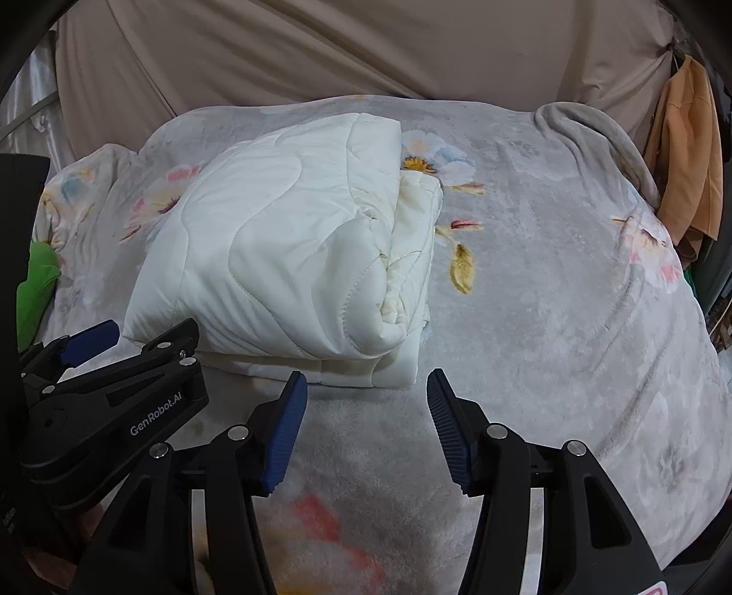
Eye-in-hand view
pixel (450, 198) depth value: 13.9 in
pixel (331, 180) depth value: 7.3 in
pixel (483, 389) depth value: 8.3 in
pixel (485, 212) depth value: 13.2 in
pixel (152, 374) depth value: 3.0 in
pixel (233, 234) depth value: 6.3 in
